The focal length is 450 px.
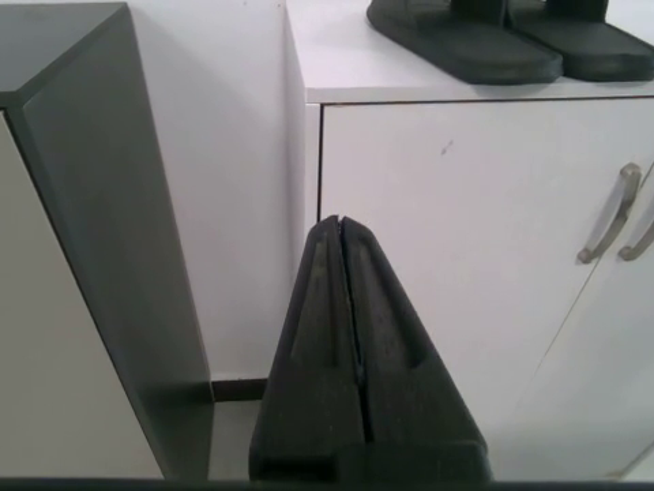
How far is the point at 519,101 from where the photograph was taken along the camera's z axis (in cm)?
29.7

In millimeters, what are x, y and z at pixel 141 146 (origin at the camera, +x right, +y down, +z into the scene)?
(-203, -107, 476)

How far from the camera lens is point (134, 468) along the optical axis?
545 millimetres

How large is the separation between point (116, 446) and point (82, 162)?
351mm

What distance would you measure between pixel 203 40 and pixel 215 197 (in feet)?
0.649

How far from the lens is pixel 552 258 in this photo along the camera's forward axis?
386 millimetres

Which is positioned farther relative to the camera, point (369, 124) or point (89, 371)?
point (89, 371)

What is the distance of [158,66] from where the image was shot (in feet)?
1.597

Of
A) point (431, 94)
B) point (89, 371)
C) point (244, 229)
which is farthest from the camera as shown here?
point (244, 229)

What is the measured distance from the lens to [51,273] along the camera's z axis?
33.7cm

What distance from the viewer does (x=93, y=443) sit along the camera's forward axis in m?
0.498

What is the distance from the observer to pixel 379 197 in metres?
0.328

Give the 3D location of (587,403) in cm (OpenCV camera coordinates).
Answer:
(31.8, 19.3, 55.4)

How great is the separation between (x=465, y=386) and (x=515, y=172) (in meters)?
0.266

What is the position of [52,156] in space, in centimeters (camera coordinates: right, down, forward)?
(-18.6, -6.1, 29.2)

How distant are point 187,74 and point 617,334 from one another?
0.535 metres

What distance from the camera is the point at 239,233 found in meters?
0.637

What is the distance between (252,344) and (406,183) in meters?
0.555

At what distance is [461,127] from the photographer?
303 mm

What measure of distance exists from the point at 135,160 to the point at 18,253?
0.563 ft

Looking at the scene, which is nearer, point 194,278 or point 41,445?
point 41,445

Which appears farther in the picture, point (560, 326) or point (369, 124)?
point (560, 326)

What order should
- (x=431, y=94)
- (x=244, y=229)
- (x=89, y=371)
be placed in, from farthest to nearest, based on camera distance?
(x=244, y=229)
(x=89, y=371)
(x=431, y=94)
